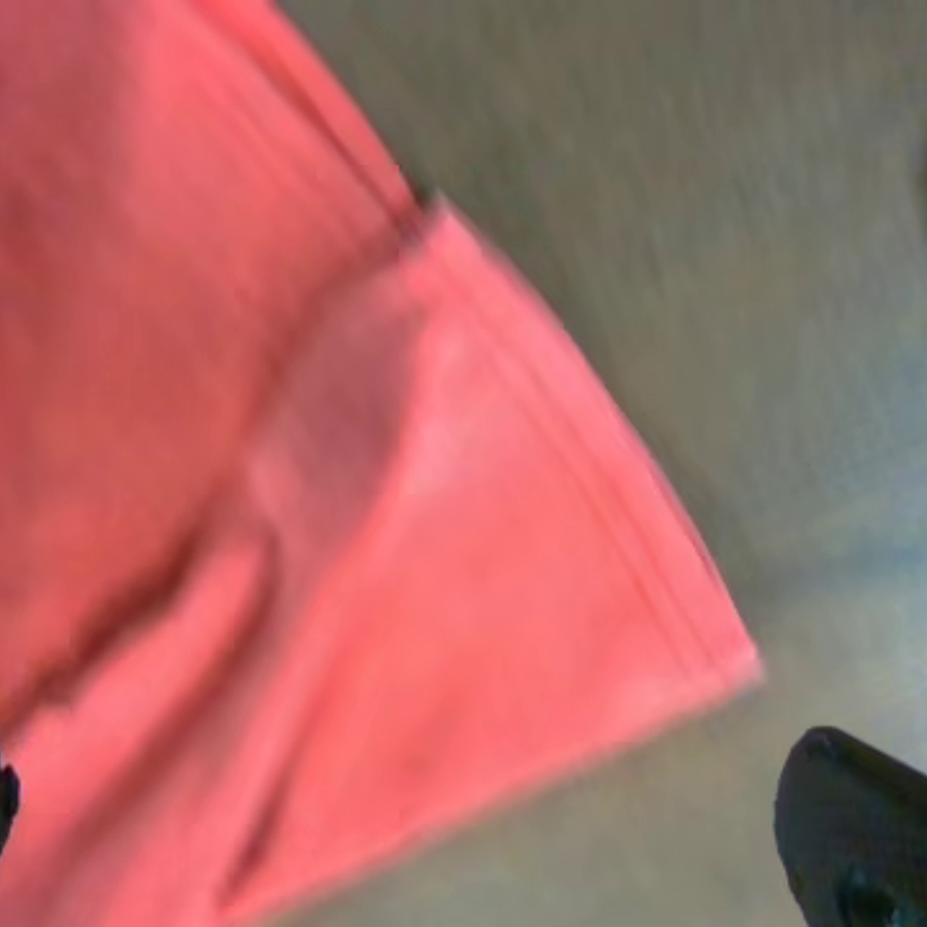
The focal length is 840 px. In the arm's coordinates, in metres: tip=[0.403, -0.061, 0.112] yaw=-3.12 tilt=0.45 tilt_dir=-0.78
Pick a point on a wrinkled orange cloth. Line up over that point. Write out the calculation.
Wrinkled orange cloth: at (104, 446)
Where the gripper would land: (545, 559)
Error right in the image ≈ -0.123 m
Error up in the image ≈ 0.023 m
Image right, in the arm's axes = (cos(yaw), sin(yaw)) = (cos(-3.12), sin(-3.12)) = (-1.000, -0.022)
Image up, in the arm's axes = (-sin(yaw), cos(yaw)) = (0.022, -1.000)
Move = error right × image right + error up × image up = -0.123 × (-1.000, -0.022) + 0.023 × (0.022, -1.000) = (0.124, -0.020) m
Goal = tip + move = (0.403, -0.061) + (0.124, -0.020) = (0.527, -0.081) m
Length of the move = √(0.124² + (-0.020)²) = 0.126 m
Lined up already (within 0.02 m)? 0.126 ≥ 0.02, so no
